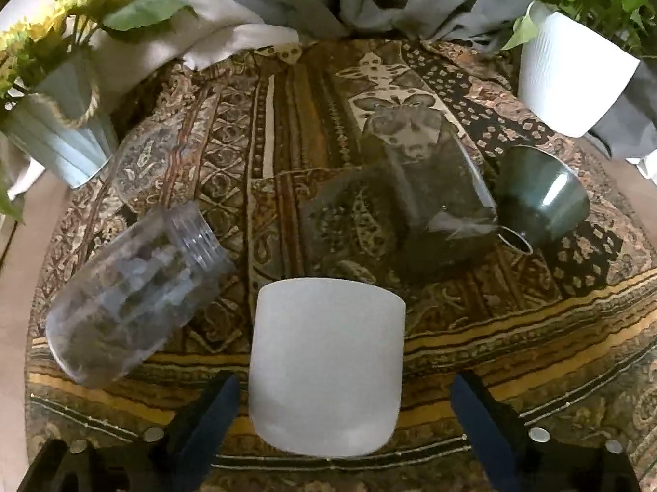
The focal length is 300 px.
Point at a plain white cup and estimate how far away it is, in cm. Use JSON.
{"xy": [328, 370], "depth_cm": 10.2}
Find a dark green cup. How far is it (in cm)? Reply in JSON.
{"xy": [545, 197], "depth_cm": 14.7}
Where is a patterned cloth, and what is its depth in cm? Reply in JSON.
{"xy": [556, 337], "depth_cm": 16.0}
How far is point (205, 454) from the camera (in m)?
0.07
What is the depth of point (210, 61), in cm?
30.6
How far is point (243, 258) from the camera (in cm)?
19.3
